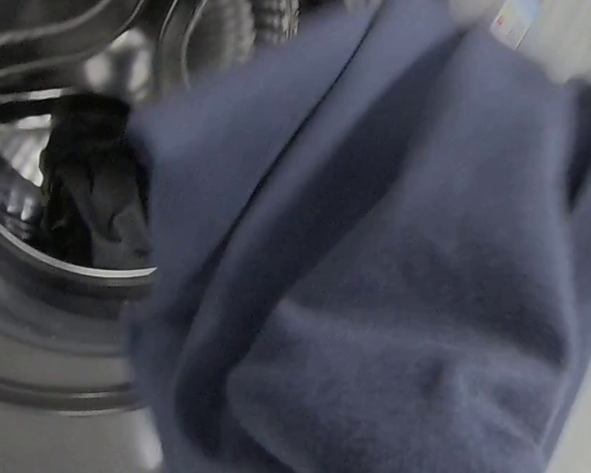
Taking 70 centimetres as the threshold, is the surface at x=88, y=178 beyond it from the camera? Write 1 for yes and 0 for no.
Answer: 0
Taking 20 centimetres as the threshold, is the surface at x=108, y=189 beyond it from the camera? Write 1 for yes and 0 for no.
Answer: 1
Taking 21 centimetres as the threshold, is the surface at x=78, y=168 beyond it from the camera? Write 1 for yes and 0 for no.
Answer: 1
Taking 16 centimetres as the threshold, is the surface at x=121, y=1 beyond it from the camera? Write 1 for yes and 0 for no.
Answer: 1
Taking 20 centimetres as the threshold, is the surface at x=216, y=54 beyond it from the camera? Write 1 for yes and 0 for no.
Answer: 1
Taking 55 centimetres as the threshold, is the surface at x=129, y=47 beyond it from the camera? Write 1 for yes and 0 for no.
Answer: 0
